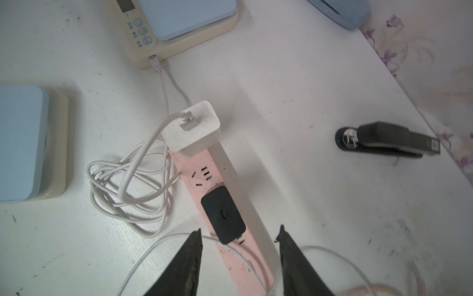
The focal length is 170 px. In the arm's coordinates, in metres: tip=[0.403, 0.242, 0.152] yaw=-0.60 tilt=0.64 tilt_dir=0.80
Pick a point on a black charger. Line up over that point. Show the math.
Black charger: pixel (222, 212)
Where the gripper would land: (230, 215)
Offset right in the image ≈ -0.008 m
Offset up in the image ≈ 0.003 m
Image right, in the arm's axes = (cos(yaw), sin(yaw)) = (cos(-0.60), sin(-0.60)) = (0.825, -0.565)
Image up, in the arm's axes = (-sin(yaw), cos(yaw)) = (0.565, 0.825)
Move = offset right × image right + offset up × image up = -0.008 × (0.825, -0.565) + 0.003 × (0.565, 0.825) = (-0.005, 0.007) m
New position = tip + move = (0.403, 0.242) + (-0.005, 0.007) = (0.398, 0.249) m
Length of the move = √((-0.005)² + 0.007²) = 0.009 m
Lined up already (within 0.02 m)? 0.009 < 0.02, so yes
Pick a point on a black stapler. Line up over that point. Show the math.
Black stapler: pixel (388, 141)
Where the gripper would land: (230, 215)
Offset right in the image ≈ 0.204 m
Offset up in the image ≈ 0.079 m
Image right, in the arm's axes = (cos(yaw), sin(yaw)) = (cos(-0.60), sin(-0.60)) = (0.825, -0.565)
Image up, in the arm's axes = (-sin(yaw), cos(yaw)) = (0.565, 0.825)
Move = offset right × image right + offset up × image up = 0.204 × (0.825, -0.565) + 0.079 × (0.565, 0.825) = (0.213, -0.050) m
New position = tip + move = (0.403, 0.242) + (0.213, -0.050) = (0.616, 0.192) m
Length of the move = √(0.213² + (-0.050)²) = 0.219 m
Lined up already (within 0.02 m)? 0.219 ≥ 0.02, so no
